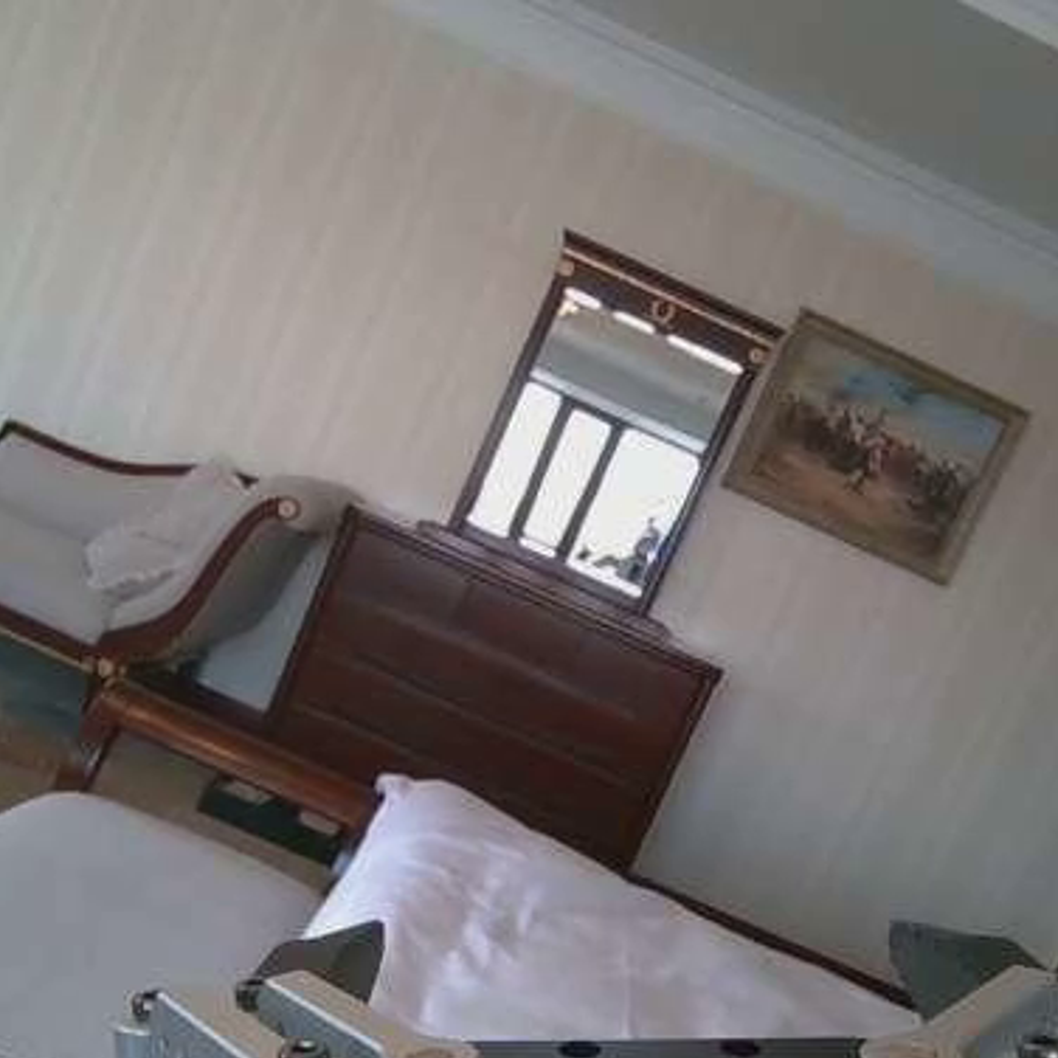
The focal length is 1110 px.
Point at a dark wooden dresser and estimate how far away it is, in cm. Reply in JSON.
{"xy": [440, 662], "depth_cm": 314.1}
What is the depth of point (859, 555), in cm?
355.8
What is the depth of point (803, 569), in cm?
356.6
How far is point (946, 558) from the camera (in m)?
3.56
